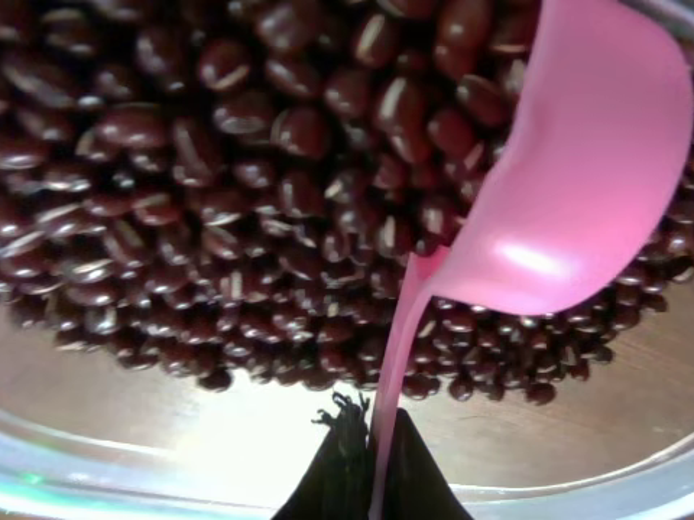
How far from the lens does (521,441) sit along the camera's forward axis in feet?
0.741

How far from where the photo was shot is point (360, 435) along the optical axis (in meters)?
0.079

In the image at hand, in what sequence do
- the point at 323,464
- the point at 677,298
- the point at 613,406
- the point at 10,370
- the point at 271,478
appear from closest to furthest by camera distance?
the point at 323,464 < the point at 677,298 < the point at 10,370 < the point at 613,406 < the point at 271,478

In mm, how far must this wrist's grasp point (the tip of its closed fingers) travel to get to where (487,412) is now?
132

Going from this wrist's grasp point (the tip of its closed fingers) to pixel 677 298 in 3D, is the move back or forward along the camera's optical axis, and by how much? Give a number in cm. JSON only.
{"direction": "forward", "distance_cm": 6.4}

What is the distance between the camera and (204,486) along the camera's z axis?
9.82 inches

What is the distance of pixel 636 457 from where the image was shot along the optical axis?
0.786 ft

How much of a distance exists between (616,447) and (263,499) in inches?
7.48

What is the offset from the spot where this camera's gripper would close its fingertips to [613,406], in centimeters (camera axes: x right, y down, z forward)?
(11.6, 3.3, 11.2)

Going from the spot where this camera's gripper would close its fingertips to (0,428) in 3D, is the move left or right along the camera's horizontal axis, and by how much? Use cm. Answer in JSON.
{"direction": "left", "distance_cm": 15.3}

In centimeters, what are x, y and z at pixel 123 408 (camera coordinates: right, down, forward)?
(-9.2, 6.1, 20.0)

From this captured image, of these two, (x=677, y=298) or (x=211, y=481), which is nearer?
(x=677, y=298)

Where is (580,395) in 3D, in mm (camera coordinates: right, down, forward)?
(104, 60, 200)

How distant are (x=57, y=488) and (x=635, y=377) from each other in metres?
0.282

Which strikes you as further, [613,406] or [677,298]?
[613,406]

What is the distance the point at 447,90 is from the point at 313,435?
0.595ft

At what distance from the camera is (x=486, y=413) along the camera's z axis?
209mm

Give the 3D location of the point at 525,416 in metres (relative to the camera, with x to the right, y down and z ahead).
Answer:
(0.083, 0.073, 0.211)

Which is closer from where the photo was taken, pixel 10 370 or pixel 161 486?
pixel 10 370

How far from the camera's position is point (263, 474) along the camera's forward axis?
24.2cm

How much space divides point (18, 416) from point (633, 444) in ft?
0.940

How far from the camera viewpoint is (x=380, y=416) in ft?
0.265

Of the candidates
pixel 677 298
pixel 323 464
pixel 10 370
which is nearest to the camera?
pixel 323 464

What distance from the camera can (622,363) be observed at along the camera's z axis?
0.184 m

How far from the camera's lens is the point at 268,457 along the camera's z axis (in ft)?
0.755

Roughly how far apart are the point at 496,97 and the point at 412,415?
166 mm
